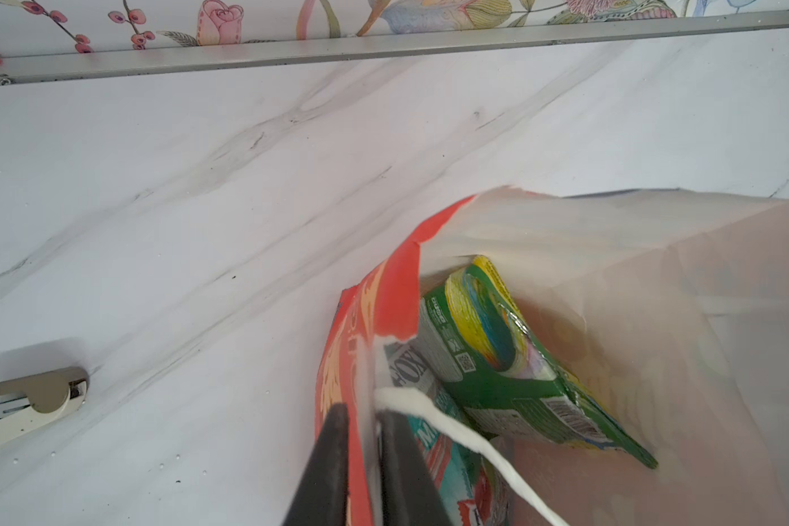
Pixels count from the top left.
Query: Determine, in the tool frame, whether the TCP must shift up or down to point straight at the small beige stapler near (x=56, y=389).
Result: down
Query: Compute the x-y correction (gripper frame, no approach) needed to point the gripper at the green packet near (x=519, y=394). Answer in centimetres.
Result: 9.0 cm right / 10.3 cm down
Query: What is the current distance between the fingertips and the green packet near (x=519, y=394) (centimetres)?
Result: ~16.5 cm
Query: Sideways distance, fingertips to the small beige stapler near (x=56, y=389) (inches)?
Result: 8.8 in left
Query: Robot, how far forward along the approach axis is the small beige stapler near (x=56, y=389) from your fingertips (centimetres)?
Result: ~12.8 cm
